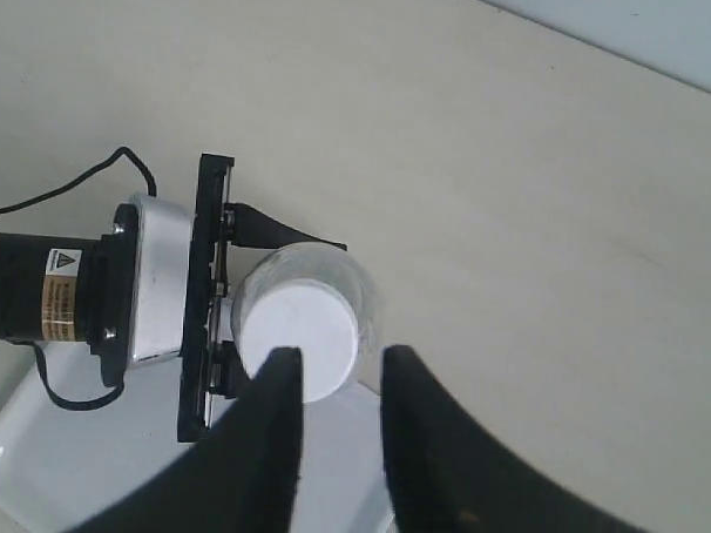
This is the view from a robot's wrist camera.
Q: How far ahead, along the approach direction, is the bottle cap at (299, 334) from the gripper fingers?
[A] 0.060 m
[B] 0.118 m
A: A
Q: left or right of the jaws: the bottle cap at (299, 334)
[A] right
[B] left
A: B
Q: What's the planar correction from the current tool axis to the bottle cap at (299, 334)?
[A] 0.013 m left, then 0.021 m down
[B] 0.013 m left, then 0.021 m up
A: A
